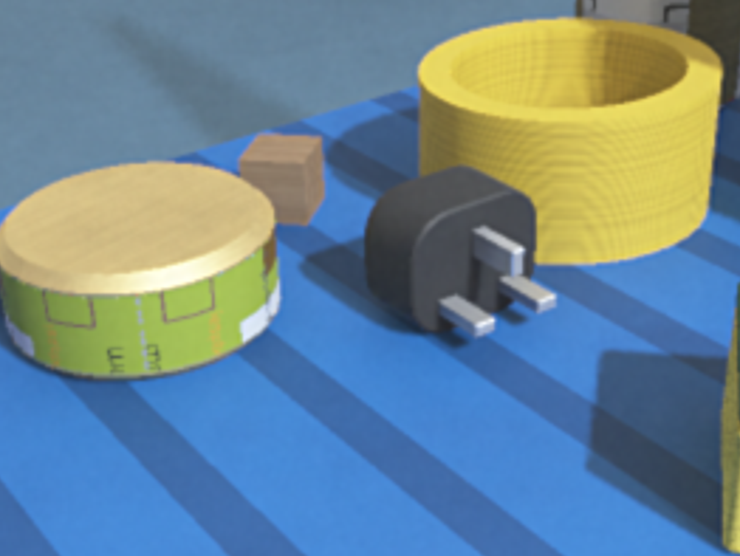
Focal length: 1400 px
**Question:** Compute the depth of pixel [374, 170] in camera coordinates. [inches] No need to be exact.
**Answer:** ~21 inches

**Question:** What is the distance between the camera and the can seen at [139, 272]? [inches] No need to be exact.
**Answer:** ~15 inches

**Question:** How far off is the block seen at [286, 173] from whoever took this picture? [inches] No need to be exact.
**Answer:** ~19 inches

